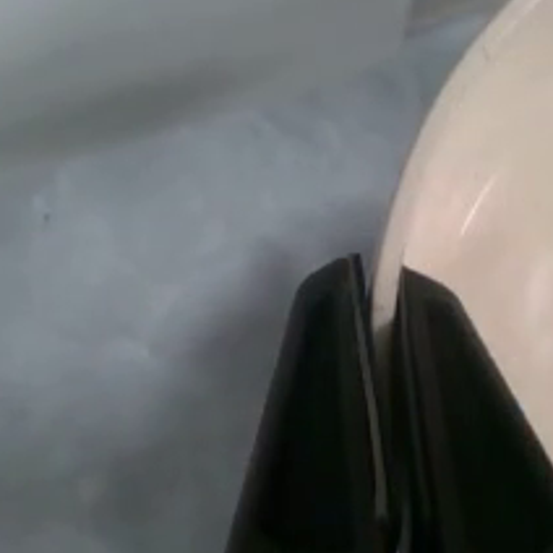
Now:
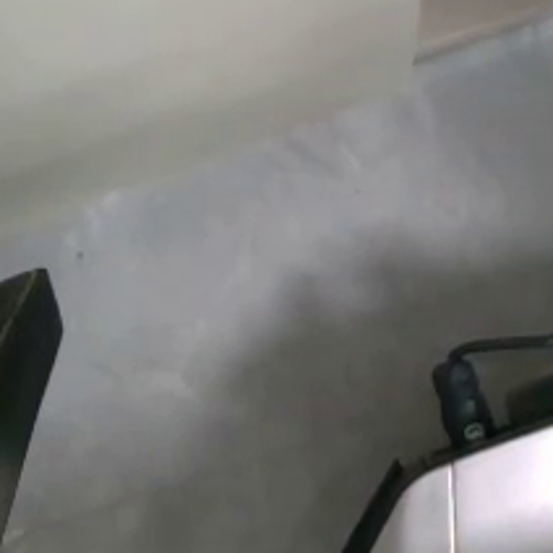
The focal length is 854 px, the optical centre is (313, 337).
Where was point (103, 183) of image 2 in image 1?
[74, 148]
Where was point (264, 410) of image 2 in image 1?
[231, 384]
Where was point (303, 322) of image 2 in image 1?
[274, 296]
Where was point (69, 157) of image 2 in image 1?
[40, 121]
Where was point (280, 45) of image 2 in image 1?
[266, 18]
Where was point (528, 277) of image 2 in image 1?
hidden
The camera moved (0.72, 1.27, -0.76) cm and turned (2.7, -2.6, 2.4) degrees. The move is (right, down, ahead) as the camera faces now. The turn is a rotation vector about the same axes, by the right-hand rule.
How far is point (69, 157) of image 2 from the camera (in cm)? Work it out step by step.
Same point in image 1: (40, 121)
Lens distortion: small
Without the rotation = (40, 121) rotated by (-2.7, 2.6, -2.4) degrees = (77, 176)
Disparity in y = 176 - 157 = 19 px
Pixels from centre = 176 - 337 = -161 px
Depth = (focal length * move down - pixels from centre * move ahead) / disparity = (854 * 1.27 - (-161) * (-0.76)) / 19 = (1084.58 - 122.36) / 19 = 962.22 / 19 = 50.6 cm
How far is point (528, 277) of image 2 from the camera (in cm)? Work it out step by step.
Same point in image 1: hidden, so can't triangulate
Depth by eye ~ 68.3 cm
